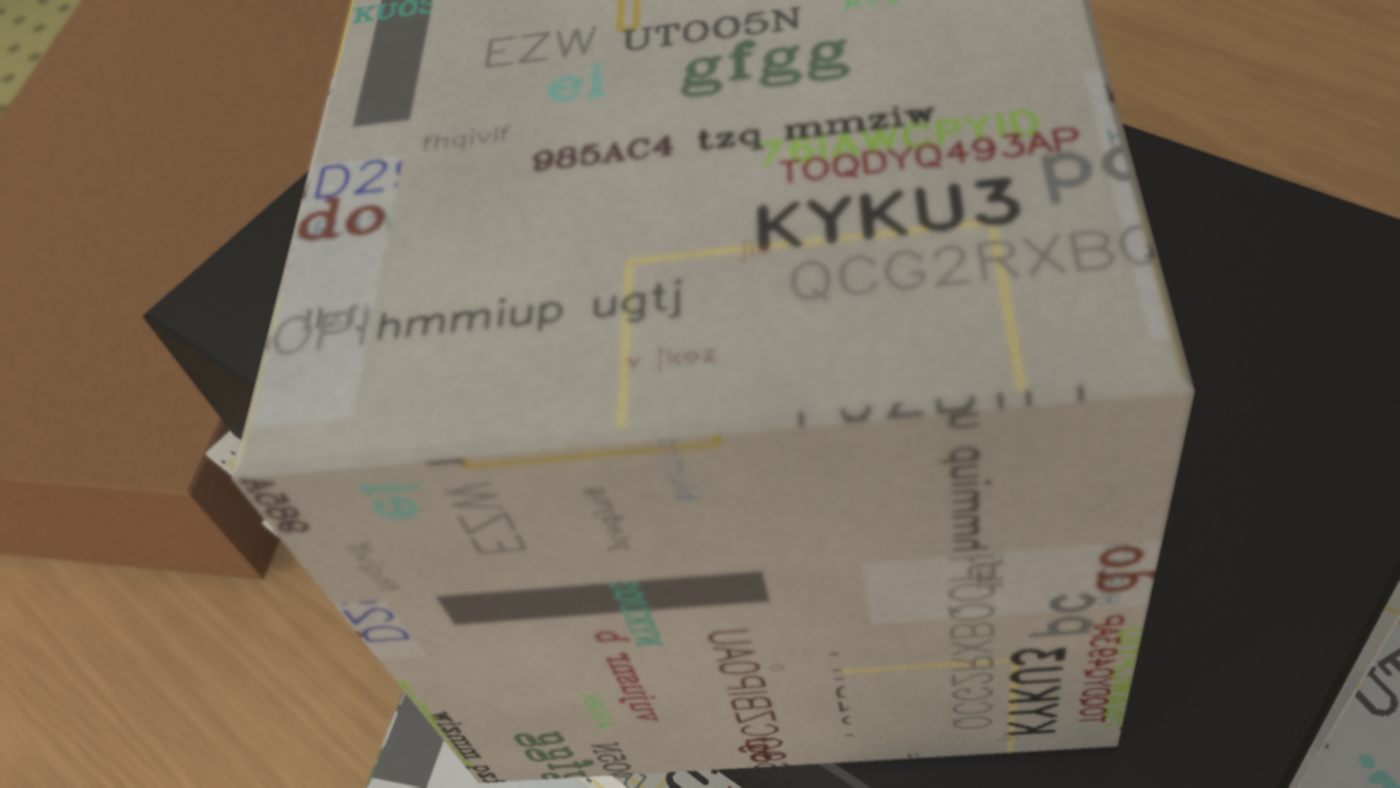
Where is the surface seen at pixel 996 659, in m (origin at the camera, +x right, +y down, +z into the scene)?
(0.029, 0.026, 0.132)

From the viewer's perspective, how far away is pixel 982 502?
0.109 m

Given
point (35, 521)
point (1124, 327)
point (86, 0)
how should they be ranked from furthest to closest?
1. point (86, 0)
2. point (35, 521)
3. point (1124, 327)

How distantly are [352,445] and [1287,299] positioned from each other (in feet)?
0.434

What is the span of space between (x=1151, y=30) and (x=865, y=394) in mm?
336

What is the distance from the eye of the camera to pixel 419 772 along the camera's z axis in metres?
0.240

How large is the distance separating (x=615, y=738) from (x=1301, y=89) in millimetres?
309

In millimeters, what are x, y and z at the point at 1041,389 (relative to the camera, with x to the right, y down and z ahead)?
(25, 0, 98)

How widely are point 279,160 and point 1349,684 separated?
28.5 centimetres

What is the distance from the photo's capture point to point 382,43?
0.135 metres

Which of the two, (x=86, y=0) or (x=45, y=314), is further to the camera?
(x=86, y=0)

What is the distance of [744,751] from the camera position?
151 millimetres

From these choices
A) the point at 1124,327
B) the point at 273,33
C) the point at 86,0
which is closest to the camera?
the point at 1124,327

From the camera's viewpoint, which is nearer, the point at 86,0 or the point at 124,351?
the point at 124,351

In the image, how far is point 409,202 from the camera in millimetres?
121

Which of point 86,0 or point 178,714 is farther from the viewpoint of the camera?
point 86,0

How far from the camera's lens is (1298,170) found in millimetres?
354

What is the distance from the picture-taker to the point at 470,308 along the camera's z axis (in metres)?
0.112

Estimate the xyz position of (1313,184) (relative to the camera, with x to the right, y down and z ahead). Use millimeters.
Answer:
(160, -55, 351)

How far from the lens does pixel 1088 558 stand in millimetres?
116

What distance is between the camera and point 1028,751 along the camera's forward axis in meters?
0.151

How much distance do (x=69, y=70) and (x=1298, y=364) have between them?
0.359m

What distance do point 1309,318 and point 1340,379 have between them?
0.010 meters
